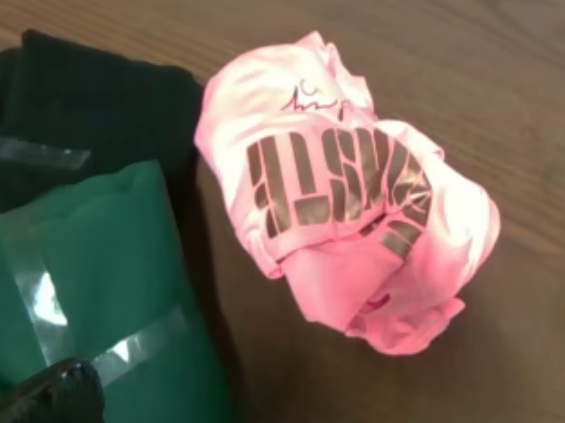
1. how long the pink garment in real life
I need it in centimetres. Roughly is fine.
21
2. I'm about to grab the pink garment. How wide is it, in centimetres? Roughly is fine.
12
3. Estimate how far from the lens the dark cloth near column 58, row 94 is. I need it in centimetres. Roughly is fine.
33
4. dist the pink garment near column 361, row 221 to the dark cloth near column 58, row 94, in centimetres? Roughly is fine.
19
